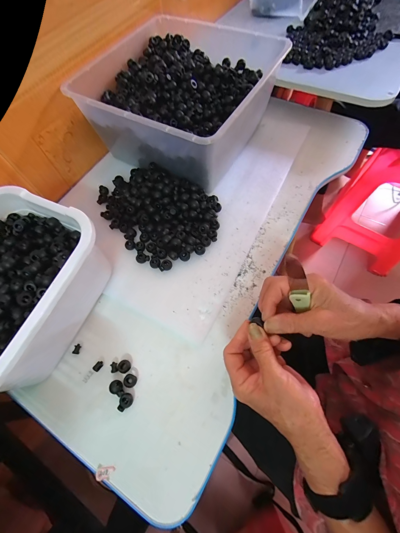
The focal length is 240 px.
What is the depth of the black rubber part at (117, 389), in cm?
33.4
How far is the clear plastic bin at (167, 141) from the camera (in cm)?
47.5
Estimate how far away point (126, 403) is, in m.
0.323
